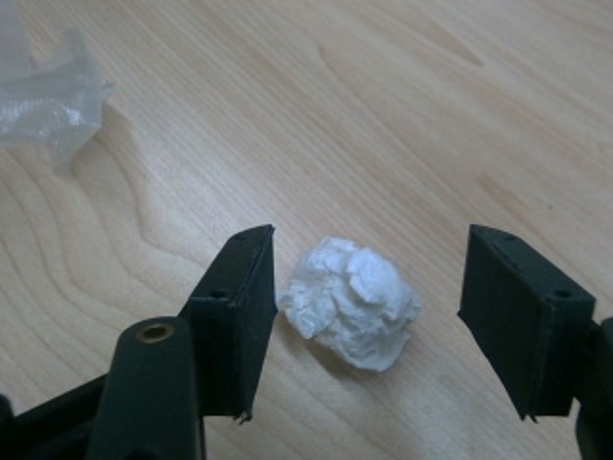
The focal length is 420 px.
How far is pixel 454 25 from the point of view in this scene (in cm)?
19.2

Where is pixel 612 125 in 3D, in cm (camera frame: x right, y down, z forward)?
(13.6, -4.7, 17.5)

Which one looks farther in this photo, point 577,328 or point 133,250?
point 133,250

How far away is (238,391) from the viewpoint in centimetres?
7.4

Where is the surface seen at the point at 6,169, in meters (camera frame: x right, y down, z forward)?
(-0.104, -0.021, 0.151)

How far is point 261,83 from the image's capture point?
172 millimetres

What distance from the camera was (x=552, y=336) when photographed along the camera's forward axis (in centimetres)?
6.7

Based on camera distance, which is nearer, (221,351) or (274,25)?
(221,351)

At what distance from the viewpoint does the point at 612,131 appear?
0.174 meters

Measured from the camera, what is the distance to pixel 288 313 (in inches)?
4.71

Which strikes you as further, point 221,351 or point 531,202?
point 531,202

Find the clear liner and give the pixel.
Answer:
(12, 106)

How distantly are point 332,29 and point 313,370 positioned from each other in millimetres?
145

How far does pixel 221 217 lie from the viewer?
148 millimetres

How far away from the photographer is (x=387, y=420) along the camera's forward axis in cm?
12.6

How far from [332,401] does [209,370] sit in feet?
0.214

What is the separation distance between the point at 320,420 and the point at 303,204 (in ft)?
0.237

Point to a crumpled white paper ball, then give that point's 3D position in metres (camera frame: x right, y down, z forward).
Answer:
(351, 299), at (0.013, 0.019, 0.114)

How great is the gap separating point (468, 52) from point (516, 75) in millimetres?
24
